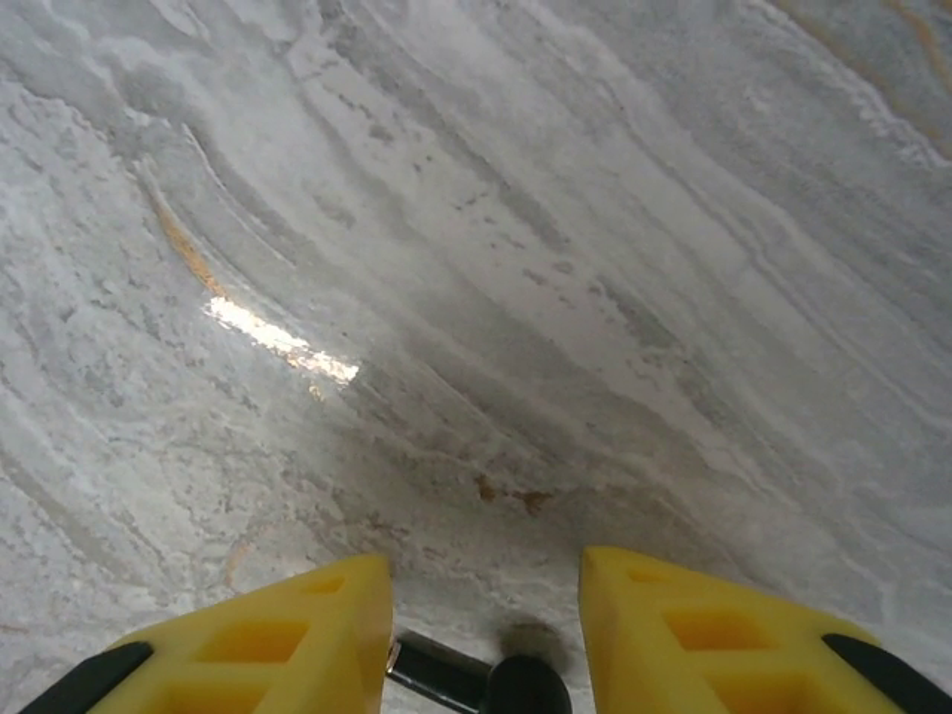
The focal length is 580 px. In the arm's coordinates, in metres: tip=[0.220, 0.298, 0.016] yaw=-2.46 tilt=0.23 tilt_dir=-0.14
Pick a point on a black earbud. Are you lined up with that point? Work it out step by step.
Black earbud: at (497, 684)
Where the gripper would land: (486, 567)
Error right in the picture ≈ 0.002 m
Error up in the picture ≈ -0.016 m
Picture right, in the arm's axes = (cos(yaw), sin(yaw)) = (cos(-2.46), sin(-2.46)) = (-0.777, -0.630)
Picture up, in the arm's axes = (-sin(yaw), cos(yaw)) = (0.630, -0.777)
Move = error right × picture right + error up × picture up = 0.002 × (-0.777, -0.630) + (-0.016) × (0.630, -0.777) = (-0.012, 0.011) m
New position = tip + move = (0.220, 0.298) + (-0.012, 0.011) = (0.208, 0.309) m
Length of the move = √((-0.012)² + 0.011²) = 0.016 m
Lined up (within 0.02 m)? 0.016 < 0.02, so yes
